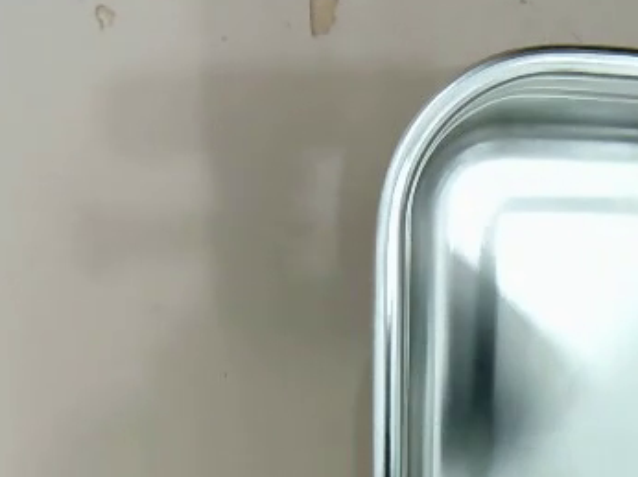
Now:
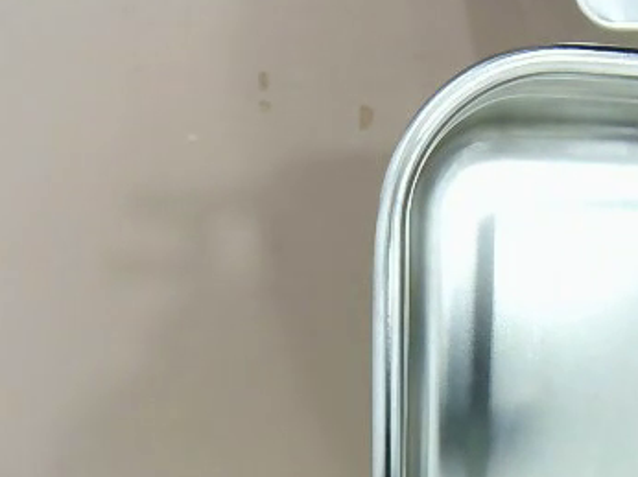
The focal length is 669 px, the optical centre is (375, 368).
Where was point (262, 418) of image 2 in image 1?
out of view
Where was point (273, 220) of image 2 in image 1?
[142, 256]
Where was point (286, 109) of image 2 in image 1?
[147, 14]
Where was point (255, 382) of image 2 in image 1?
out of view
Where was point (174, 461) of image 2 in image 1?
out of view
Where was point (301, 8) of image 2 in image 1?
out of view
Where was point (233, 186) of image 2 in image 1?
[57, 194]
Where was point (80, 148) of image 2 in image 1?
out of view
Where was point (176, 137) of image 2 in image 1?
out of view
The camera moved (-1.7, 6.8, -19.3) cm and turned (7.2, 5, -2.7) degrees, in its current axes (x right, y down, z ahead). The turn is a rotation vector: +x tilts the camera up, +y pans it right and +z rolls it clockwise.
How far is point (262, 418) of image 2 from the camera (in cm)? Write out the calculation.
Match in image 1: out of view, so can't triangulate
Depth: about 36.6 cm
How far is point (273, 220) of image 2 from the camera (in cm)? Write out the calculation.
Match in image 1: (142, 256)
Lens distortion: too large to triangulate
Depth: about 34.8 cm
